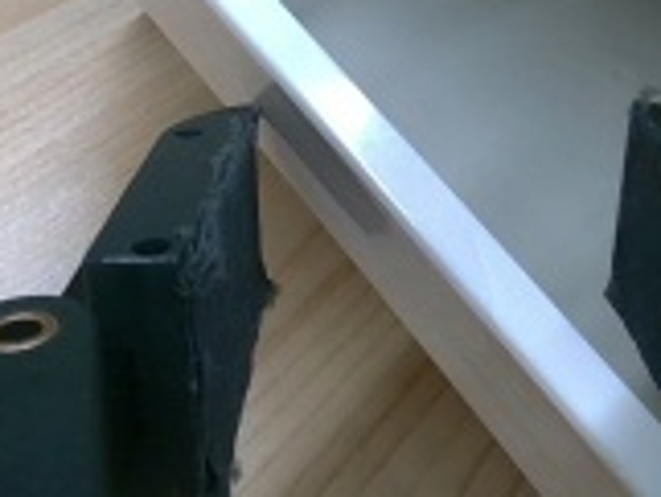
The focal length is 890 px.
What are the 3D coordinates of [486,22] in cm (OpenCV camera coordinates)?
(3.2, -4.7, 18.1)

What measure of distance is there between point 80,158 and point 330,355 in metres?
0.056

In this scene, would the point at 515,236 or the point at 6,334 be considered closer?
the point at 6,334

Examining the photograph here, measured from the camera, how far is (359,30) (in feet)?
0.577

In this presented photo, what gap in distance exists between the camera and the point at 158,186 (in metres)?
0.089

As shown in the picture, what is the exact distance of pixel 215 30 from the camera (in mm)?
107

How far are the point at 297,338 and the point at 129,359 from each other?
0.069m

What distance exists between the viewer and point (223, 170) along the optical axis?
92mm

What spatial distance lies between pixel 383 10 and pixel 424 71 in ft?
0.056

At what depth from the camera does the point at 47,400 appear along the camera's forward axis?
6.5 cm

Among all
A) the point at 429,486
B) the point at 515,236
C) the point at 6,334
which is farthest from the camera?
the point at 515,236

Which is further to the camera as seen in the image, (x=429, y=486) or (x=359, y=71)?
(x=359, y=71)

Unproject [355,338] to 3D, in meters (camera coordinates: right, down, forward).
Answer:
(0.004, 0.015, 0.148)

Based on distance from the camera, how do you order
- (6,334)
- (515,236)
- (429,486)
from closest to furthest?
(6,334) < (429,486) < (515,236)

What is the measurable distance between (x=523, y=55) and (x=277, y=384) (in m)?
0.085

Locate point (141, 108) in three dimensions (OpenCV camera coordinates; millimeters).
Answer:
(-34, -26, 164)

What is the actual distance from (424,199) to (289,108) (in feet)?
0.067

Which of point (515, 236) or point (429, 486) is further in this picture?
point (515, 236)

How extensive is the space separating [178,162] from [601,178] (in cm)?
9.9

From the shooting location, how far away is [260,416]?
0.458 ft

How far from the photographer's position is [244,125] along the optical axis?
101 mm

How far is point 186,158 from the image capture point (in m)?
0.095

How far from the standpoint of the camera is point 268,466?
0.136 m
